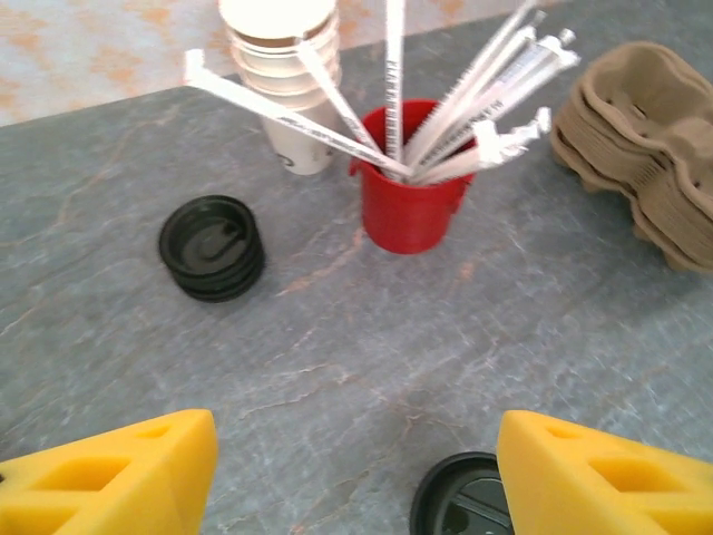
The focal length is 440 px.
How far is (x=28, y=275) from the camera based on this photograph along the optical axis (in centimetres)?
44.6

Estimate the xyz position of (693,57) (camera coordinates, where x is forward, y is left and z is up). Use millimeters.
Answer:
(542, -427, 263)

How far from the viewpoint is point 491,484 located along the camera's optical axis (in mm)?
261

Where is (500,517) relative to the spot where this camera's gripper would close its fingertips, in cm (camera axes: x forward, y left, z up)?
(15.8, -8.6, -11.0)

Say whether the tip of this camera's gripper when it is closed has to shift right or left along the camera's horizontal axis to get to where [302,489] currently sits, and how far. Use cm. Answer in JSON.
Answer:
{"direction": "left", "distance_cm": 4.1}

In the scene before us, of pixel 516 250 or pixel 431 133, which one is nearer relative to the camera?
pixel 431 133

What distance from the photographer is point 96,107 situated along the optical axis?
0.544 m

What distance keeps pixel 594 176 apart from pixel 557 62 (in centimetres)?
17.5

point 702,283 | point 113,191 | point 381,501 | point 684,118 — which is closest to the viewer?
point 381,501

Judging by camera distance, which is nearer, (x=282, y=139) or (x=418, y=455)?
(x=418, y=455)

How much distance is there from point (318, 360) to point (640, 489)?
0.341 m

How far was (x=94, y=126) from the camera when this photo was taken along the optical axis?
0.529m

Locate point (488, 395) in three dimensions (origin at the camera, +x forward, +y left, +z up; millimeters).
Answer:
(380, -120, -110)

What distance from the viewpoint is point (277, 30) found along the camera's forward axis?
323mm

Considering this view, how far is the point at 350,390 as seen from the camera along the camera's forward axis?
38.6cm

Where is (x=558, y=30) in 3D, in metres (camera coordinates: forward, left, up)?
(0.572, -0.274, 0.313)

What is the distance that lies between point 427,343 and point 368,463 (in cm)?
11.5

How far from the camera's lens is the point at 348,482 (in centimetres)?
35.6

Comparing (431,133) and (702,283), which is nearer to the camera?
(431,133)

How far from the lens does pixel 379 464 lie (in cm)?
36.0

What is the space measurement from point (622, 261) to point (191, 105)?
516mm

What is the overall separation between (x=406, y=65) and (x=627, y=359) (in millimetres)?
418

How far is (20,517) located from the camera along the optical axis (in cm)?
5.8

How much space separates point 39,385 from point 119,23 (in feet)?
1.275

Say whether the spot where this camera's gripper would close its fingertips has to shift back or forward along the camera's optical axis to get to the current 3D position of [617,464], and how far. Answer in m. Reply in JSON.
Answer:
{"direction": "back", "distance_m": 0.023}

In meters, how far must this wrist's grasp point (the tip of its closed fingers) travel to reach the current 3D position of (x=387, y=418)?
0.298

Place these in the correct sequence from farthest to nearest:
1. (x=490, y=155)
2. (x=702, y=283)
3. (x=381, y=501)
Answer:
1. (x=702, y=283)
2. (x=381, y=501)
3. (x=490, y=155)
